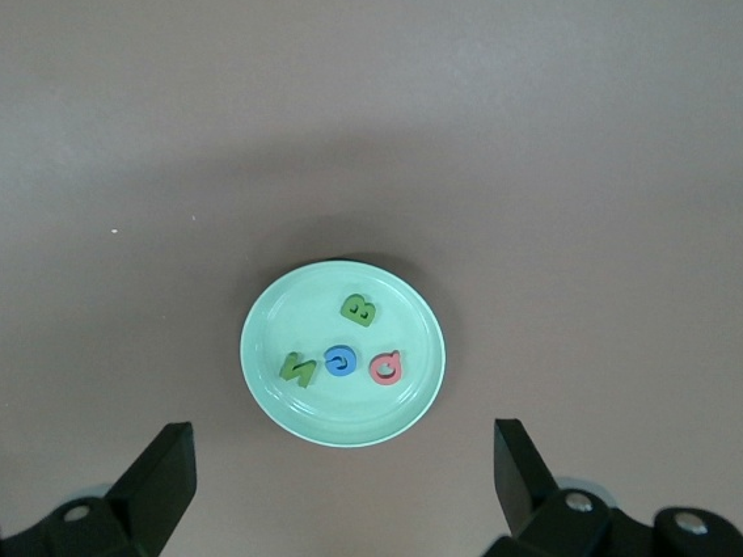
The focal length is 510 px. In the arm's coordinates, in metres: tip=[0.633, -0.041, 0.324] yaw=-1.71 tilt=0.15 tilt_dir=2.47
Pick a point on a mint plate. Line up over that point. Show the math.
Mint plate: pixel (270, 379)
Where the gripper would land: (388, 225)
Offset right in the image ≈ -0.120 m
Offset up in the image ≈ -0.157 m
Image right, in the arm's axes = (cos(yaw), sin(yaw)) = (cos(-1.71), sin(-1.71)) = (-0.139, -0.990)
Image up, in the arm's axes = (-sin(yaw), cos(yaw)) = (0.990, -0.139)
Move = offset right * image right + offset up * image up = -0.120 * (-0.139, -0.990) + (-0.157) * (0.990, -0.139) = (-0.139, 0.141) m
Target = tip + move = (0.633, -0.041) + (-0.139, 0.141) = (0.494, 0.100) m
Length of the move = sqrt((-0.139)^2 + 0.141^2) = 0.198 m
Already lined up (within 0.02 m)? 0.198 >= 0.02, so no
